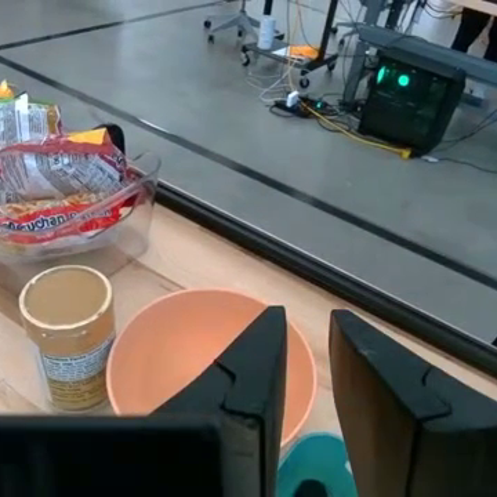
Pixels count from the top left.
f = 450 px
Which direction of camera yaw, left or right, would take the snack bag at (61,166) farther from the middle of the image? right
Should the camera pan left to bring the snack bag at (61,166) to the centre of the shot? yes
